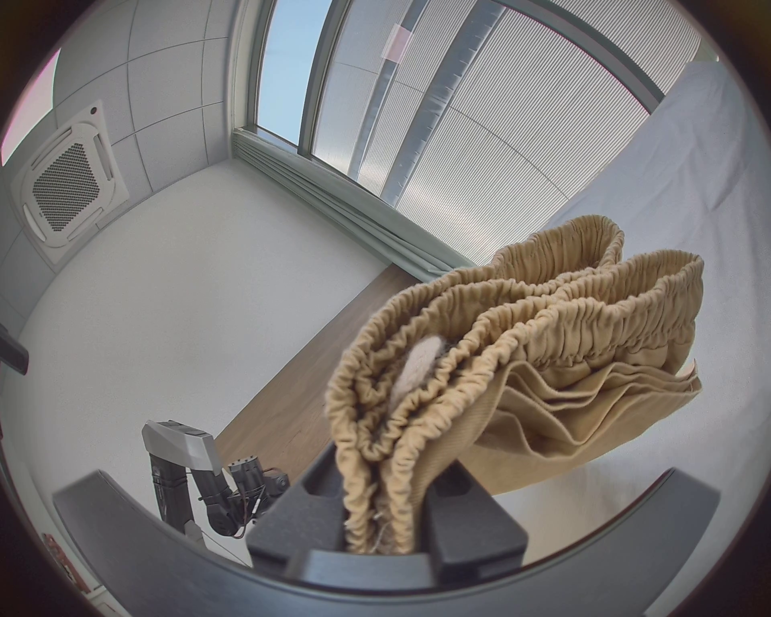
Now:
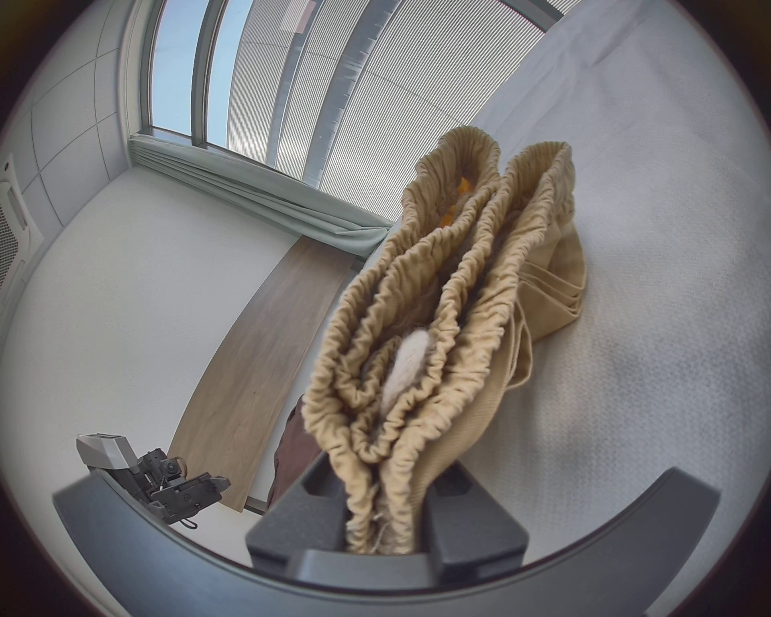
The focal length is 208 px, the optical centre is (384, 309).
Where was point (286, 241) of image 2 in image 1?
[377, 267]
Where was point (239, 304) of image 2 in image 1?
[324, 316]
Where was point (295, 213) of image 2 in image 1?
[392, 243]
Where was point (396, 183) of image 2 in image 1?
[495, 235]
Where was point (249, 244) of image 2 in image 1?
[341, 261]
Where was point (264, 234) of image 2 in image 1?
[356, 255]
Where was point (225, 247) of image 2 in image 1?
[318, 259]
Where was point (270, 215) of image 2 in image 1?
[367, 239]
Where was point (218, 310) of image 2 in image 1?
[303, 317]
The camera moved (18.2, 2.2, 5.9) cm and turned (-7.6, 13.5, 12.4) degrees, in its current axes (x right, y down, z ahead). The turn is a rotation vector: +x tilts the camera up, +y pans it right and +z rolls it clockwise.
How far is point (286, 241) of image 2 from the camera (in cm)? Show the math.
Same point in image 1: (377, 267)
Lens distortion: too large to triangulate
Depth by eye ≈ 126.4 cm
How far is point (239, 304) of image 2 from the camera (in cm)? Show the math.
Same point in image 1: (324, 316)
Lens distortion: too large to triangulate
Depth by eye ≈ 96.3 cm
